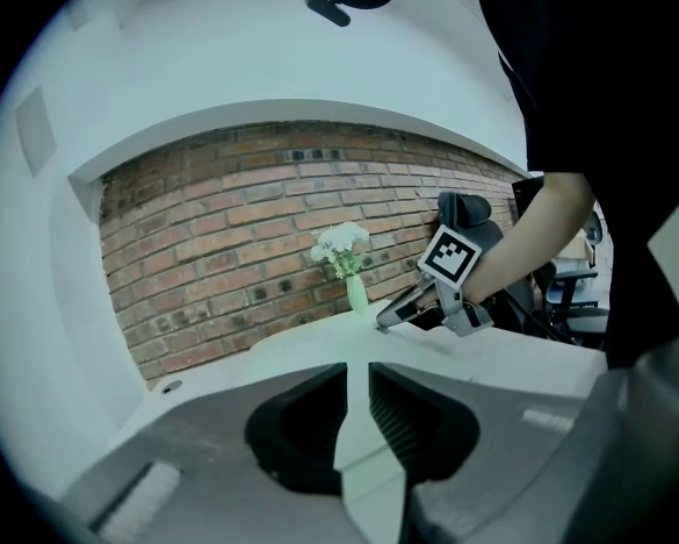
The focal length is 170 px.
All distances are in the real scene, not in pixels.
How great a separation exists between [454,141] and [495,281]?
3.183 feet

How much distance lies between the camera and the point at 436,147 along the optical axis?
751 millimetres

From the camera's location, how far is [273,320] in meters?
0.507

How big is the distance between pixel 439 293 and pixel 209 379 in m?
0.545

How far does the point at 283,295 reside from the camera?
518 millimetres

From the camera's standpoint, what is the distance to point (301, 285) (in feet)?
1.755

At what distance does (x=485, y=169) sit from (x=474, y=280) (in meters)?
1.402

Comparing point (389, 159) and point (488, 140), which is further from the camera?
point (488, 140)

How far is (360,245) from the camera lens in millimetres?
600

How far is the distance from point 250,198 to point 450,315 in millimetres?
578

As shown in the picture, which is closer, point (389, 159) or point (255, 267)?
point (255, 267)

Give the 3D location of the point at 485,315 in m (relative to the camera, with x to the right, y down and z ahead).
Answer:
(0.226, 0.068, 0.216)

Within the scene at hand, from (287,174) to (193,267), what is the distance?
1.300 ft

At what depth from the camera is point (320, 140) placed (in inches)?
21.60

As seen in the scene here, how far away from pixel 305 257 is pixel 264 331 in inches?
10.19

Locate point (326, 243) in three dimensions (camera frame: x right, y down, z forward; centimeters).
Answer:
(-3.3, -7.3, 45.2)

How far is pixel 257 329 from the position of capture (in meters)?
0.491

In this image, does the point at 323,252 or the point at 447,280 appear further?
the point at 323,252

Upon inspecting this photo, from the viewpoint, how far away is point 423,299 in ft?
0.759

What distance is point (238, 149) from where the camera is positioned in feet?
1.515

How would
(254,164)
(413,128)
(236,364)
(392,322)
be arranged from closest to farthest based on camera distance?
(392,322) < (236,364) < (254,164) < (413,128)

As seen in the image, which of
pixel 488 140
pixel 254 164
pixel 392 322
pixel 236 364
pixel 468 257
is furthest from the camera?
pixel 488 140

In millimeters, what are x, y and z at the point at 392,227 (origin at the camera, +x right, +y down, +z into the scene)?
(204, -174, 646)
